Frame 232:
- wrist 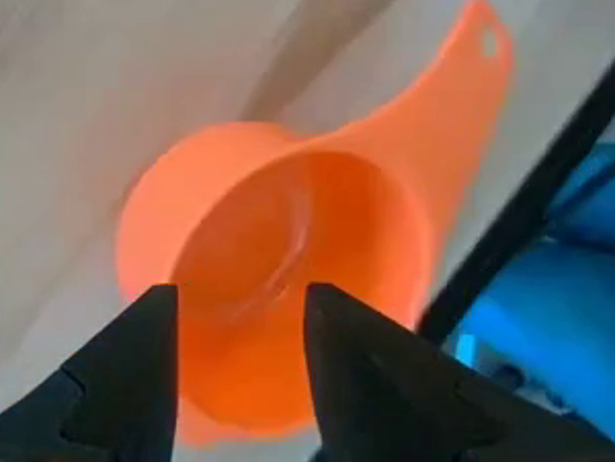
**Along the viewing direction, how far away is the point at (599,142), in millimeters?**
309

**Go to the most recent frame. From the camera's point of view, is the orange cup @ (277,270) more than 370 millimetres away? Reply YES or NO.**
NO.

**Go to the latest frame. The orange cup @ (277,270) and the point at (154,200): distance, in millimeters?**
55

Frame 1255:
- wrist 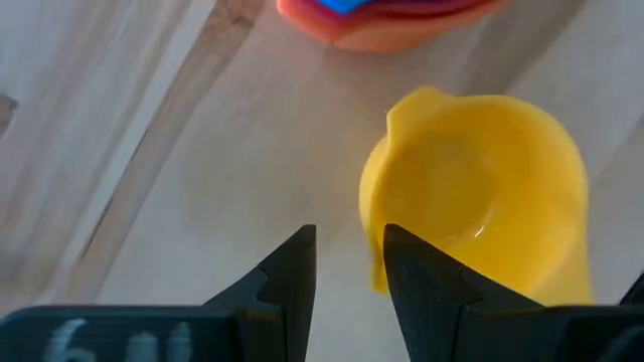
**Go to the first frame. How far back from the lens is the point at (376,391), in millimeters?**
80

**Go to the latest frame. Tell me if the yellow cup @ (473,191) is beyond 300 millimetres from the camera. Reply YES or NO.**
NO.

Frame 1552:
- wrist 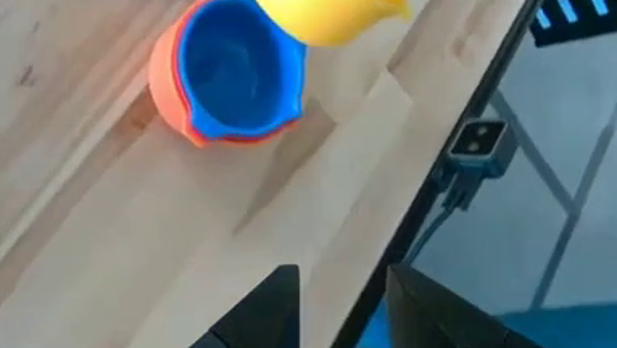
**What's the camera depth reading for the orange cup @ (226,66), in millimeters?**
324

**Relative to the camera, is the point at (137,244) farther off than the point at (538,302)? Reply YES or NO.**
NO.

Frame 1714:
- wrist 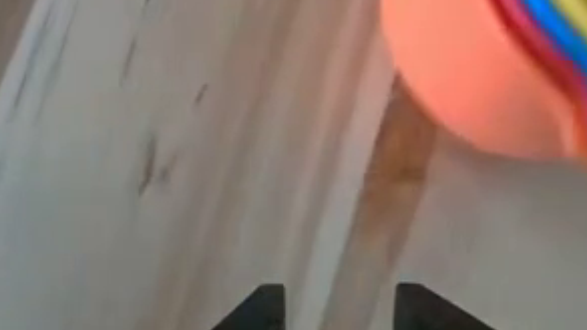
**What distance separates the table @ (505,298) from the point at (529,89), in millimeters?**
68

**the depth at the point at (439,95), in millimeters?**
155

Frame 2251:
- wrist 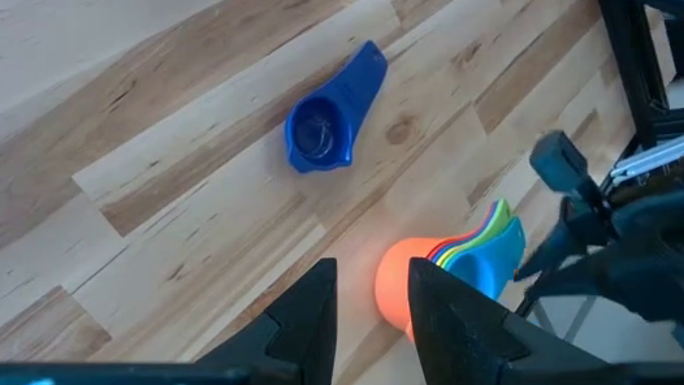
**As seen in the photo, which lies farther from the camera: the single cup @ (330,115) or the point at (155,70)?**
single cup @ (330,115)

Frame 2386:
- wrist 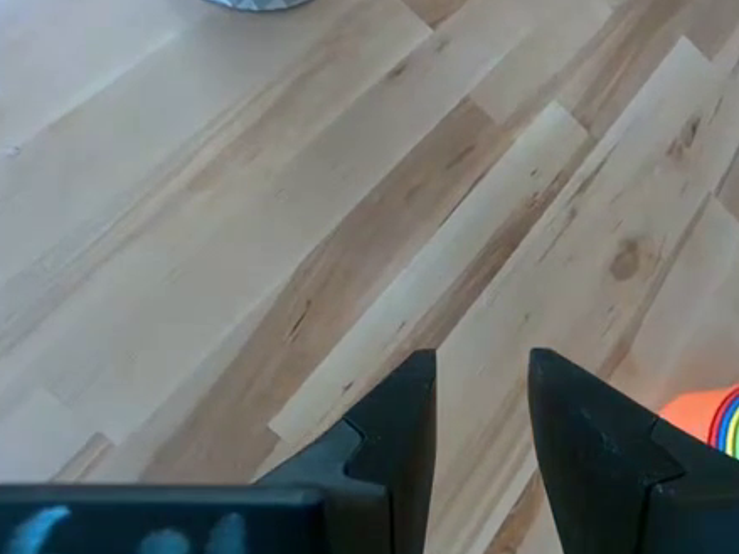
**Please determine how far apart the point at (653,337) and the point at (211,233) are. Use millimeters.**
278

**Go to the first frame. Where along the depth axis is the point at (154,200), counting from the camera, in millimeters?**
186

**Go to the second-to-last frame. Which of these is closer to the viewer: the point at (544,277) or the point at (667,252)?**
point at (667,252)

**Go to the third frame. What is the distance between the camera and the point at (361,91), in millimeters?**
420

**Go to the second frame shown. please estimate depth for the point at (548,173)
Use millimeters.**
119

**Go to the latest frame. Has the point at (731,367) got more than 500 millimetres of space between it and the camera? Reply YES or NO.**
NO.

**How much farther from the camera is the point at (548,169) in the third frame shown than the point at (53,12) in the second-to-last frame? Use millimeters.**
1872

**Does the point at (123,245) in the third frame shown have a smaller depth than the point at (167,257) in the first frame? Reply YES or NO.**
NO.

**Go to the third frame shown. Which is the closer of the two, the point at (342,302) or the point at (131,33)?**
point at (131,33)

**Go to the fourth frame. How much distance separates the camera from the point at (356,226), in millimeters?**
163

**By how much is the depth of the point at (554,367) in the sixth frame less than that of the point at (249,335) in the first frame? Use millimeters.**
125

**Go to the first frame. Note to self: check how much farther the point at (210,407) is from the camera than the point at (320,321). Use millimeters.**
85

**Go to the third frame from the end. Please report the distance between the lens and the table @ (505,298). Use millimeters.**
170

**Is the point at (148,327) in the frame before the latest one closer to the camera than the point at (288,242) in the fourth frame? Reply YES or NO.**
NO.

